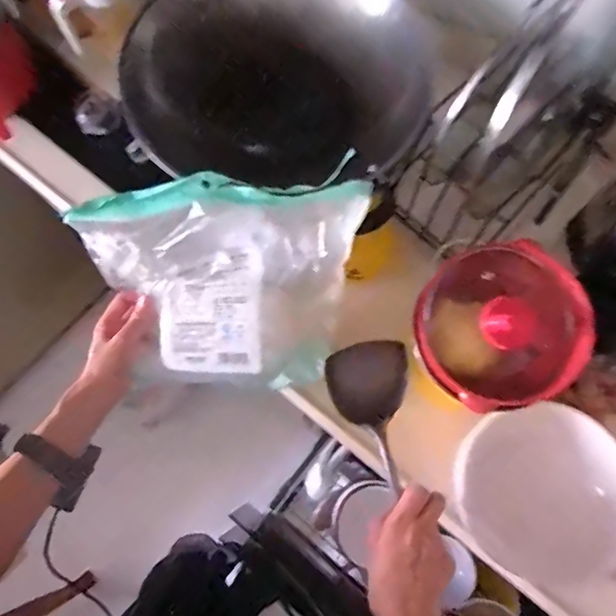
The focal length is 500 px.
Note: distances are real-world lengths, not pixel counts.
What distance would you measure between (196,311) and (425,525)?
11.90 inches

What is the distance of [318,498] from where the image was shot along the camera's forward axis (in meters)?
0.951

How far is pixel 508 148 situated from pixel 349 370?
30.8 cm

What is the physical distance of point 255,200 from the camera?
0.489 meters

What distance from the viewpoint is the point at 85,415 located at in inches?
20.17

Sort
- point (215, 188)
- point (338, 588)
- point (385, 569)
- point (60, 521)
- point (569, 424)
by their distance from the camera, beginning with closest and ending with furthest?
point (385, 569) → point (215, 188) → point (569, 424) → point (338, 588) → point (60, 521)

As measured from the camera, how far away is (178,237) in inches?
19.69

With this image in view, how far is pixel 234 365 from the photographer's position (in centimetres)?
50.6

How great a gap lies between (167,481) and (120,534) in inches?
6.57

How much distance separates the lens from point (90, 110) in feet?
2.462

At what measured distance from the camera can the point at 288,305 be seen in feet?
1.711

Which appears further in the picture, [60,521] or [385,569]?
[60,521]

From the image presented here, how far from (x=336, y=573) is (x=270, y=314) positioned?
656mm

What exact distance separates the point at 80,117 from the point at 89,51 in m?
0.091

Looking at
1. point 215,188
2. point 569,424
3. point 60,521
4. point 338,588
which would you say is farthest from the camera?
point 60,521

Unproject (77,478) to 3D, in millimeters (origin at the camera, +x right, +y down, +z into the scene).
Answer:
(-235, 175, 507)

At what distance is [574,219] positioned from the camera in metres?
0.682

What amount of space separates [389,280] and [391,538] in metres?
0.379

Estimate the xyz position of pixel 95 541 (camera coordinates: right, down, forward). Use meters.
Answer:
(-0.529, 0.582, 1.236)

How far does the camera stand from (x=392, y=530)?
1.514 ft

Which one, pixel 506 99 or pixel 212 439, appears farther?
pixel 212 439

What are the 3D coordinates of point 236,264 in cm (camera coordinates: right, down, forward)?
(-7.5, -4.6, 52.0)
